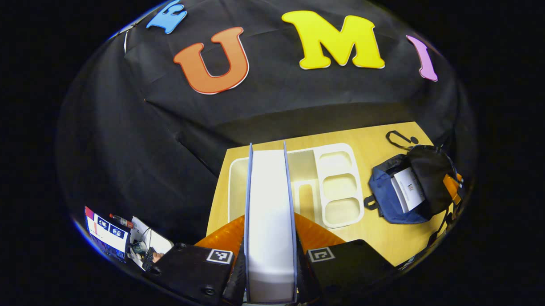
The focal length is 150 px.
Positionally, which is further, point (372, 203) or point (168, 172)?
point (168, 172)

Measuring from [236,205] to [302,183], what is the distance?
0.248 metres

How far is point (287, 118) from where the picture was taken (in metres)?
0.572

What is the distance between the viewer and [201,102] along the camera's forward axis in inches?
20.10

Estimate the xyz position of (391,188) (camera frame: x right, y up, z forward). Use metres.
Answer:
(0.392, -0.131, 0.333)

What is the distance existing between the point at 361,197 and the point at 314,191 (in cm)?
20.8

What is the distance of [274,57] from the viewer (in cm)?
37.6

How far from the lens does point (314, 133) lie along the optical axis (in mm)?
633

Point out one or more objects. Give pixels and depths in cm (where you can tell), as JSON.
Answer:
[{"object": "blue schoolbag", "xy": [409, 188]}, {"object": "book", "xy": [270, 214], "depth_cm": 9.2}, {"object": "wooden desk", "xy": [379, 147], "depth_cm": 49.5}, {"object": "white bookshelf", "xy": [296, 186], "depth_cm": 49.2}]

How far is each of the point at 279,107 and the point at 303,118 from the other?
113mm

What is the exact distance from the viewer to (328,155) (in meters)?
0.352

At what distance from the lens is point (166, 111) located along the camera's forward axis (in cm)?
52.2

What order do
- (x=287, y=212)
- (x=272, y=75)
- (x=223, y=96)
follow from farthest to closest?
1. (x=223, y=96)
2. (x=272, y=75)
3. (x=287, y=212)

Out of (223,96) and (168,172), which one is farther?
(168,172)

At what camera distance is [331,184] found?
12.76 inches

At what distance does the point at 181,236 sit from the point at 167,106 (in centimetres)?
100.6

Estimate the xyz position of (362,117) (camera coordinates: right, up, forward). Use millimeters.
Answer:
(404, 183, 529)

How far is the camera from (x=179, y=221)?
0.726 m
